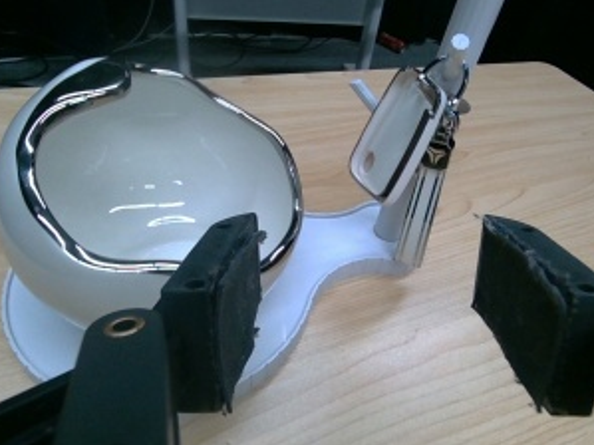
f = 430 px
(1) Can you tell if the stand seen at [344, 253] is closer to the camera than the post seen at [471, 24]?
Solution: No
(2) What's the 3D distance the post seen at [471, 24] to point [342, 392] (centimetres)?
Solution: 19.6
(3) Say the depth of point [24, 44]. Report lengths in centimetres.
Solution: 168.0
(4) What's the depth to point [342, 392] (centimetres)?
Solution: 22.9
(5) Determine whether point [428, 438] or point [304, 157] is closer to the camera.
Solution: point [428, 438]
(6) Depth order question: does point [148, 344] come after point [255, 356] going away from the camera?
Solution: No
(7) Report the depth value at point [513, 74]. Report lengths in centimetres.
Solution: 56.4
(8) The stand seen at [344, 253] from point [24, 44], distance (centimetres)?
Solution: 187.5
